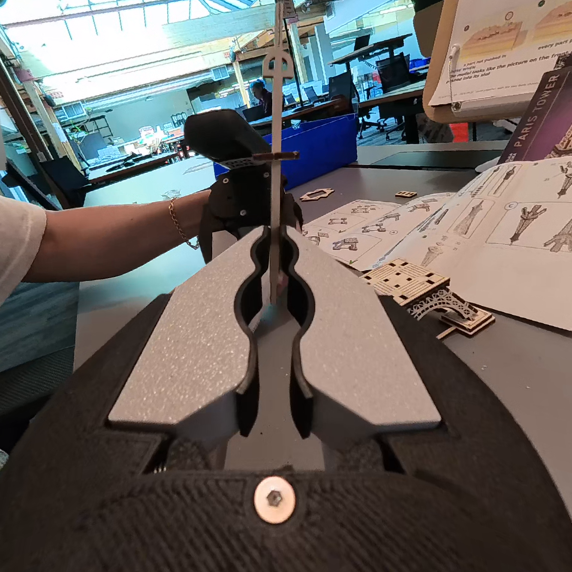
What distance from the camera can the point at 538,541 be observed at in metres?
0.053

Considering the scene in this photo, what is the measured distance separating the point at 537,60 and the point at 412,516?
49.1 centimetres

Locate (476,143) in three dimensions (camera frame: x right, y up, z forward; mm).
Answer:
(362, 275, 651)

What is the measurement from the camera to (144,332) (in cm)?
8.2

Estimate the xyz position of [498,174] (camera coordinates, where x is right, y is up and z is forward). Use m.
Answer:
(0.201, 0.108, 0.328)

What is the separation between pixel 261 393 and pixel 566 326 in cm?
19.3

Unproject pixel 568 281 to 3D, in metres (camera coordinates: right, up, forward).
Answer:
(0.183, 0.005, 0.231)

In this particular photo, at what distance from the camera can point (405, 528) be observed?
0.050m

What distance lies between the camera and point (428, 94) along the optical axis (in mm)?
479

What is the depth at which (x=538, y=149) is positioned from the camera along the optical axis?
317 millimetres

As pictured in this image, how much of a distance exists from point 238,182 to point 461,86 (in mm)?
335

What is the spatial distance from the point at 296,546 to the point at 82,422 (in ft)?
0.141

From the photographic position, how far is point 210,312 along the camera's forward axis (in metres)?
0.088

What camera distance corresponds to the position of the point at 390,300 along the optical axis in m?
0.094

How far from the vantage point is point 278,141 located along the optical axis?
0.135 metres

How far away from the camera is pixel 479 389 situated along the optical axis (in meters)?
0.073
